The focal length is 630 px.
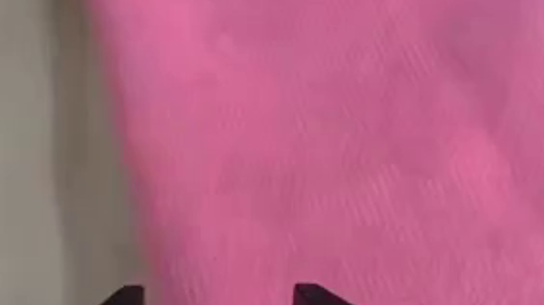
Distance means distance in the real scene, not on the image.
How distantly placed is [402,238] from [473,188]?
0.069 ft

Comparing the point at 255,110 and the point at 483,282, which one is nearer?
the point at 483,282

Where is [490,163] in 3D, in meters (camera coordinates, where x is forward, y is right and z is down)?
(0.158, 0.050, 0.003)

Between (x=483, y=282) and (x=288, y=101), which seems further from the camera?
(x=288, y=101)

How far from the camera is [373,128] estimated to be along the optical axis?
16.3 centimetres

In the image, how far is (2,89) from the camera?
0.173 meters

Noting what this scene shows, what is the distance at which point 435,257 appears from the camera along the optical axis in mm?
147

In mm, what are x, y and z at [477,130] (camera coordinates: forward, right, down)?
(162, 48, -5)

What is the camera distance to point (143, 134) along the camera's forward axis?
0.162 m

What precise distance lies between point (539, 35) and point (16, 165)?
140 millimetres

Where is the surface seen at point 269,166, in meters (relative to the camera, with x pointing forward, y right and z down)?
(0.159, -0.001, 0.004)

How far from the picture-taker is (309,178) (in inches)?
6.18

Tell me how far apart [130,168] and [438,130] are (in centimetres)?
7.7

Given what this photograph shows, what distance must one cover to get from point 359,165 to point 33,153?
0.086 m

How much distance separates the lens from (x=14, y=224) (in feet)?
0.504

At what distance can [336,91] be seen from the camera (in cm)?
16.8

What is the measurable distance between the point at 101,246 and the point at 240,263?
35 millimetres

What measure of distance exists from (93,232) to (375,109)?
0.255ft

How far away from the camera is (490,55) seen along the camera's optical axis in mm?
171

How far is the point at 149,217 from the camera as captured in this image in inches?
6.01
